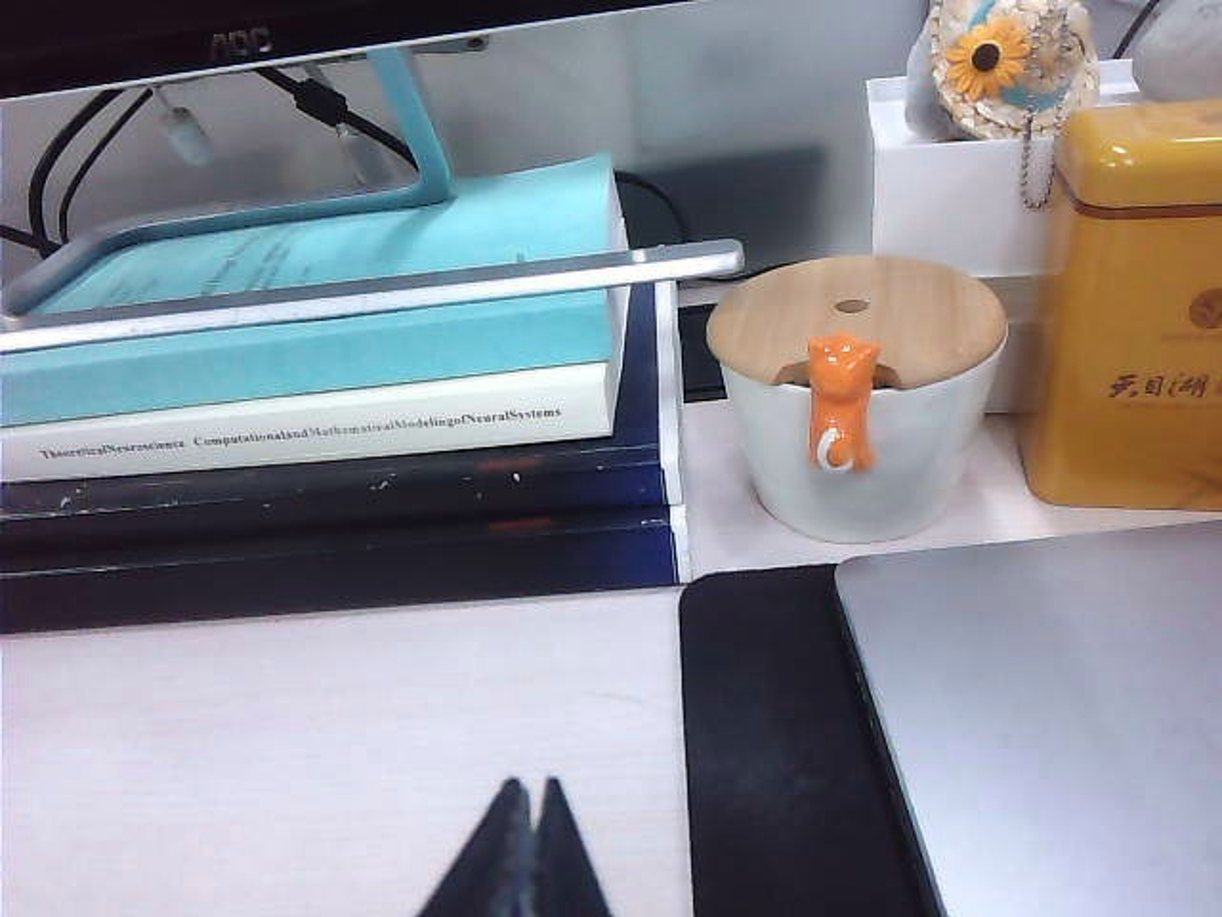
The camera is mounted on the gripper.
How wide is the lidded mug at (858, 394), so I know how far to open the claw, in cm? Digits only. 8.8
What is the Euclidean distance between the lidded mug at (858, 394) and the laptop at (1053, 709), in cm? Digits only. 10.4
